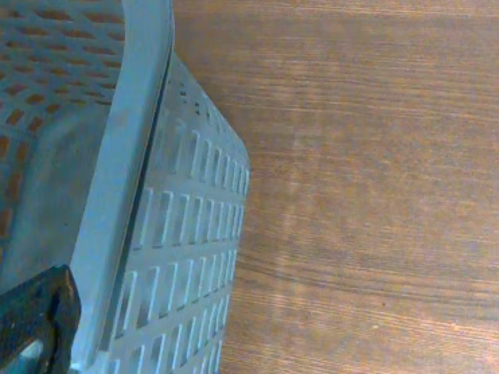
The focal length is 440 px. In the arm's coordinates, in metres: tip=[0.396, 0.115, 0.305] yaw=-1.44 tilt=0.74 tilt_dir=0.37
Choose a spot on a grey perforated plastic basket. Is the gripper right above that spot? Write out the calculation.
Grey perforated plastic basket: at (57, 154)
Spot straight below the gripper: (368, 257)
Error right in the picture ≈ -0.316 m
Error up in the picture ≈ 0.099 m
Picture right, in the arm's axes = (cos(yaw), sin(yaw)) = (cos(-1.44), sin(-1.44)) = (0.130, -0.991)
Picture up, in the arm's axes = (-sin(yaw), cos(yaw)) = (0.991, 0.130)
Move = error right × picture right + error up × picture up = -0.316 × (0.130, -0.991) + 0.099 × (0.991, 0.130) = (0.057, 0.326) m
Target = tip + move = (0.396, 0.115) + (0.057, 0.326) = (0.453, 0.441) m
Distance to move = √(0.057² + 0.326²) = 0.331 m
Lined up (within 0.02 m)? 0.331 ≥ 0.02, so no
